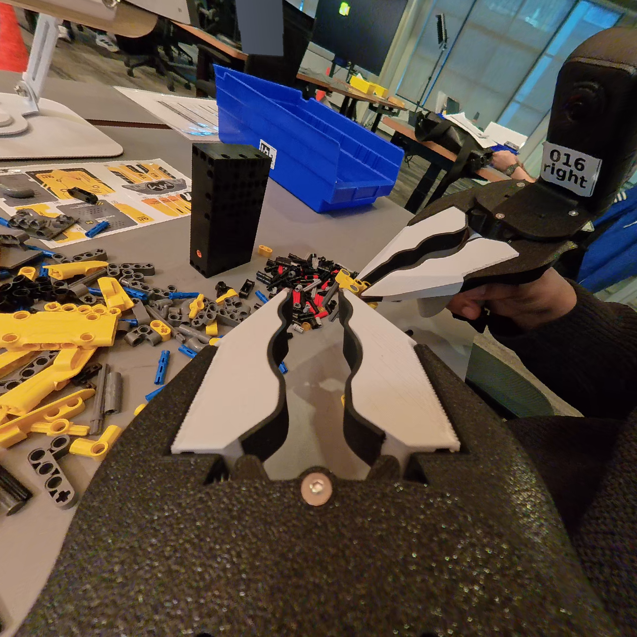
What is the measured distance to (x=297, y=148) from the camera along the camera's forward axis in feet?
1.29

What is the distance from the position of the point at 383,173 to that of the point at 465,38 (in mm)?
6981

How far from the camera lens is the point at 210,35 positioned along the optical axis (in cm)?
175.6

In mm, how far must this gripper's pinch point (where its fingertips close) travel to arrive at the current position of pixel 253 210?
133

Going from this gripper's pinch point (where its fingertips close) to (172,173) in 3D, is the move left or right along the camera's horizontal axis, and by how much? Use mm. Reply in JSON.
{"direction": "left", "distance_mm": 194}

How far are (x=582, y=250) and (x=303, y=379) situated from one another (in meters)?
2.02

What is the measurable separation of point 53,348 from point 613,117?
326mm

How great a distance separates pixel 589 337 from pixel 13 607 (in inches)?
15.70

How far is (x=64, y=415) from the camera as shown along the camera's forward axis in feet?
0.45

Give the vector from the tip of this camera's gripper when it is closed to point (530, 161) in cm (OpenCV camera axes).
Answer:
(353.2, -259.7, 429.0)

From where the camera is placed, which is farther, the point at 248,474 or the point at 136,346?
the point at 136,346

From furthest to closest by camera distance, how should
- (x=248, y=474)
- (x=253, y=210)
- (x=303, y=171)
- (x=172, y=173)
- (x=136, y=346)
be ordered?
(x=303, y=171)
(x=172, y=173)
(x=253, y=210)
(x=136, y=346)
(x=248, y=474)

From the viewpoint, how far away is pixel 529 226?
0.18 m

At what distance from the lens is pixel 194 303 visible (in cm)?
20.7

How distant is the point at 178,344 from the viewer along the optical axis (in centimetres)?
19.3

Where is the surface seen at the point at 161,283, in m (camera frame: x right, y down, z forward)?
(-0.132, -0.030, 0.225)

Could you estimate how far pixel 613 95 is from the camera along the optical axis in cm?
13.1

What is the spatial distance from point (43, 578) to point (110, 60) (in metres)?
4.53

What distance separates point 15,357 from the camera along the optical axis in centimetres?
14.6

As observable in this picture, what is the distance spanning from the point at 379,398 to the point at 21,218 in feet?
0.97

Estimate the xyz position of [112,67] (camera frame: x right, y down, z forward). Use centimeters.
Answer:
(-210.8, -256.5, 273.2)

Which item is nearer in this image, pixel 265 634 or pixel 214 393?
pixel 265 634

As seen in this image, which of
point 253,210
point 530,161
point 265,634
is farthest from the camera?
point 530,161

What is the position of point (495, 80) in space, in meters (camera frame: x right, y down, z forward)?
(3.294, -4.416, 4.965)

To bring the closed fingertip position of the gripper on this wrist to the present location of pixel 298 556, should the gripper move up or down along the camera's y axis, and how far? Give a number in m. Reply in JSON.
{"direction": "down", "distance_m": 0.053}

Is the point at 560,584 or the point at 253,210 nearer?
the point at 560,584

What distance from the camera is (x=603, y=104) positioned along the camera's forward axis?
0.448ft
